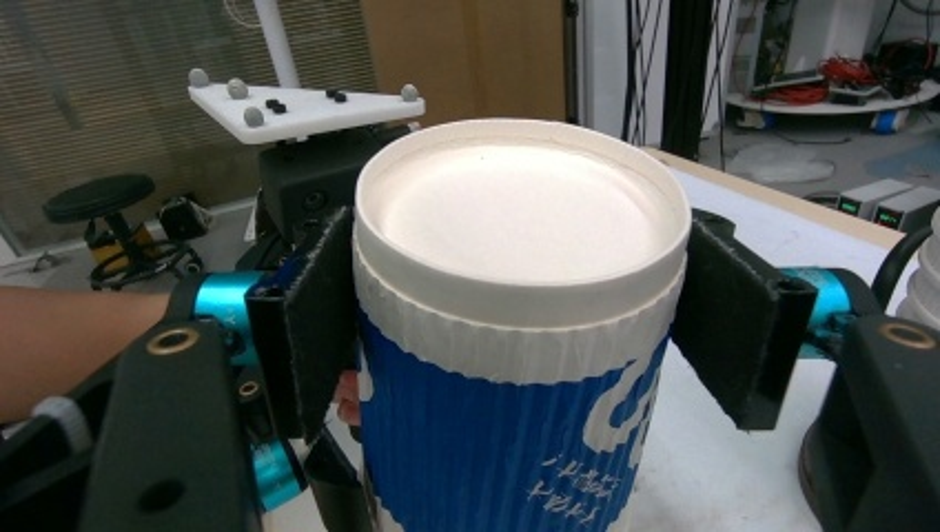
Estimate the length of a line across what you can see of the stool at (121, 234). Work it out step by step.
Physical span ≈ 42.9 cm
Edge pixels: (89, 182), (147, 277)
Span in pixels = √((147 - 89)² + (277 - 182)²) = 111 px
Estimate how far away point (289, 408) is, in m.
0.07
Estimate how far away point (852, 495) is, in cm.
6.5
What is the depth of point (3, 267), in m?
2.05
